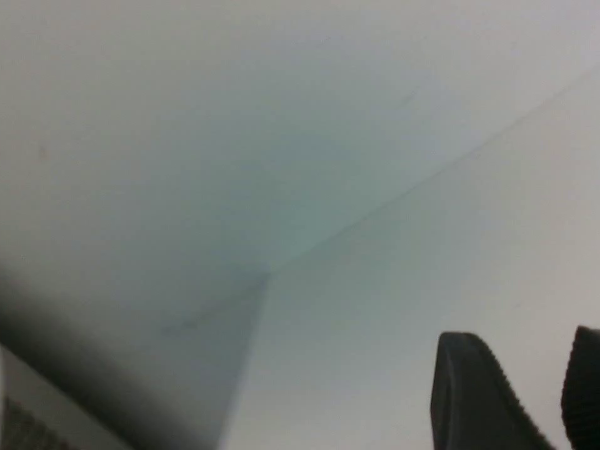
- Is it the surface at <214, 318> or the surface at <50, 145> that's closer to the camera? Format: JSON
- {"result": "surface at <50, 145>"}
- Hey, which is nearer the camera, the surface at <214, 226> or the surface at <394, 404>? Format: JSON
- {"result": "surface at <394, 404>"}
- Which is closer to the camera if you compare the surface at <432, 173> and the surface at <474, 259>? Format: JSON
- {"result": "surface at <474, 259>"}
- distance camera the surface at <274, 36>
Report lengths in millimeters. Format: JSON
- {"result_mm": 530}
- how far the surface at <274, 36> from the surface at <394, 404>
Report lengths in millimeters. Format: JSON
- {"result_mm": 343}
